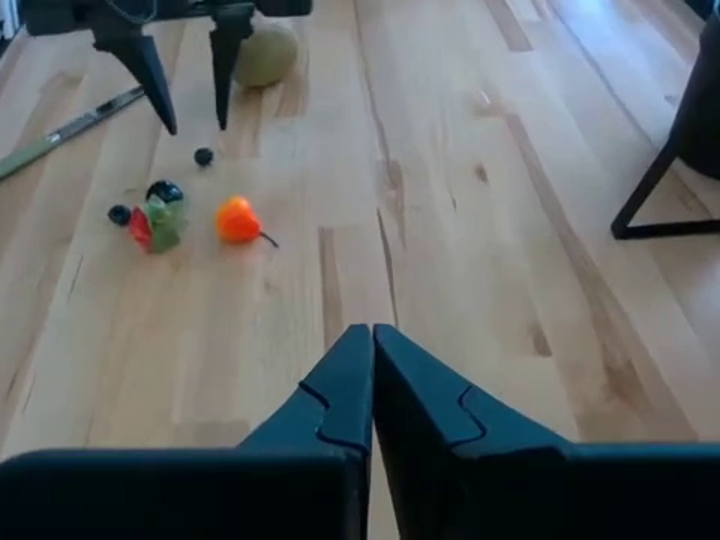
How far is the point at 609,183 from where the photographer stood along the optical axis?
1.220 ft

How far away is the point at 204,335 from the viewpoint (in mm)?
294

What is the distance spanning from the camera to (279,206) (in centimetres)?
35.7

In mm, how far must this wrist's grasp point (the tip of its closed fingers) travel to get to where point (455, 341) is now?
193

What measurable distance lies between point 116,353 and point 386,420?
25.2cm

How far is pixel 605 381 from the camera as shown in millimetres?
280

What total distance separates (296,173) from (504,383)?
21.5 cm

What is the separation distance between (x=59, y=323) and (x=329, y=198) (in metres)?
0.198

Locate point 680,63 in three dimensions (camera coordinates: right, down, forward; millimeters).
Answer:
(296, -191, 464)

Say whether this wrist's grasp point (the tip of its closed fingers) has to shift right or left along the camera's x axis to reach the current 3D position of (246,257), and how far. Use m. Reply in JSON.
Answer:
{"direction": "left", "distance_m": 0.082}

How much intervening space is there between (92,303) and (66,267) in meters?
0.040

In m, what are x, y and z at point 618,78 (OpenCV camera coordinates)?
(0.233, -0.173, 0.451)

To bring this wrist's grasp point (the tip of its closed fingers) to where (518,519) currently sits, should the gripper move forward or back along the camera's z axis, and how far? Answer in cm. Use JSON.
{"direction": "back", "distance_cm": 6.9}

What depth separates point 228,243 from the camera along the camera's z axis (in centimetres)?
33.6

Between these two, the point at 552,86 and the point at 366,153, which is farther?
the point at 552,86

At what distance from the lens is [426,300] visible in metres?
0.310

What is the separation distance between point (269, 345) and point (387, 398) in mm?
217

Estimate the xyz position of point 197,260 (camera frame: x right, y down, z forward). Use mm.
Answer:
(-111, -7, 327)

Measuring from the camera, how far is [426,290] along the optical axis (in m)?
0.315

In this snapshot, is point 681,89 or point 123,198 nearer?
point 123,198

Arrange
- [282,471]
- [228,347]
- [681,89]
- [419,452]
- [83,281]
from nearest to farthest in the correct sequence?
1. [282,471]
2. [419,452]
3. [228,347]
4. [83,281]
5. [681,89]

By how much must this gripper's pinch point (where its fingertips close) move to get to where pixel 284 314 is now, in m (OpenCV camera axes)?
(-0.052, 0.010, 0.194)

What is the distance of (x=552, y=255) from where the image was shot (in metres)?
0.332

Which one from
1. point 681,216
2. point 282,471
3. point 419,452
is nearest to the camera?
point 282,471

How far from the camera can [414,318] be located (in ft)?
0.994

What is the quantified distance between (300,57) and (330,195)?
19.2 centimetres
